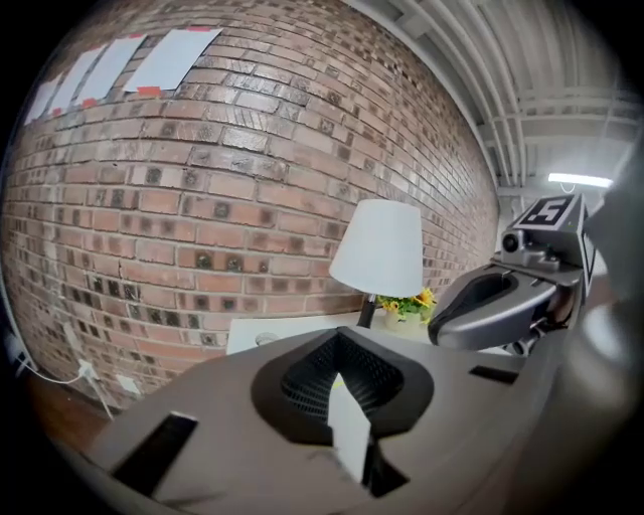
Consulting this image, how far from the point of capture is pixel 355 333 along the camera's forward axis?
101 mm

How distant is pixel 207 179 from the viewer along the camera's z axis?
10.86 inches

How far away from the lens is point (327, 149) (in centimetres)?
39.4

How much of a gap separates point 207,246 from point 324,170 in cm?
36.9

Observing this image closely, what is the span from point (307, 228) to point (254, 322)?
30.4cm

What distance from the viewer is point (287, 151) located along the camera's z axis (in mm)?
347

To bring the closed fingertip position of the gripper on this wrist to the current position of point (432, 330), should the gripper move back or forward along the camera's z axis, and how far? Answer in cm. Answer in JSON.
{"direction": "back", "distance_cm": 1.8}

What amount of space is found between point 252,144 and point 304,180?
16.5cm

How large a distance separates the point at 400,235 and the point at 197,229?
0.44m

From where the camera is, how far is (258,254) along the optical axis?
0.37 m

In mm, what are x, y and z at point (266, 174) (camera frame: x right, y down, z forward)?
(-168, -194, 338)

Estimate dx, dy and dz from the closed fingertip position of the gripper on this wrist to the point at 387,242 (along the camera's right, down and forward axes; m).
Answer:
(0.088, -0.069, 0.149)

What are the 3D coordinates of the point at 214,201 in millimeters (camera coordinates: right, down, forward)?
(-279, -118, 295)

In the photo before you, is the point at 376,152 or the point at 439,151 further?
the point at 439,151

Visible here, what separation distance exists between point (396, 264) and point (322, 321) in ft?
1.06

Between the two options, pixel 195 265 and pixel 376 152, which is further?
pixel 376 152

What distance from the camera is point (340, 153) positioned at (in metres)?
0.41

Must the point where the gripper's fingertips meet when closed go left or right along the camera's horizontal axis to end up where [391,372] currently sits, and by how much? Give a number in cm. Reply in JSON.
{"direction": "right", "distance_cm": 1.7}

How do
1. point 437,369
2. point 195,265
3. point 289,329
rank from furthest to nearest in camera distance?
point 289,329, point 195,265, point 437,369

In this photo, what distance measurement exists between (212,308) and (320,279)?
32.2cm

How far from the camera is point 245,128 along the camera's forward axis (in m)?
0.28

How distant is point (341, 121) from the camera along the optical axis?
1.284ft

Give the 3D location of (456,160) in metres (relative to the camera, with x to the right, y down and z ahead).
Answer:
(0.852, -0.636, 0.784)

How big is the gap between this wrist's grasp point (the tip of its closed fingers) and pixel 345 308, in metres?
0.46

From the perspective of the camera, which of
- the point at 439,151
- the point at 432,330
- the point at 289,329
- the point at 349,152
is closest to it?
the point at 432,330

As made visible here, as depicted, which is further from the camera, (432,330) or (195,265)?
(195,265)

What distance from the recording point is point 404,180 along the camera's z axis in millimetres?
560
